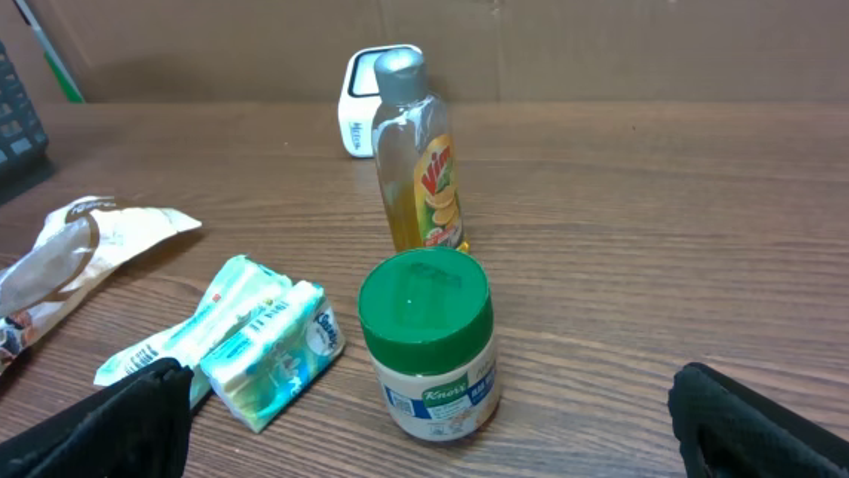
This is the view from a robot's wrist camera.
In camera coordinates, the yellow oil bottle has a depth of 30.1 centimetres.
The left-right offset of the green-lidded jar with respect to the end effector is 0.6 centimetres left.
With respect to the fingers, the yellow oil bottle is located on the left.
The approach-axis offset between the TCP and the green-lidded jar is 9.4 centimetres.
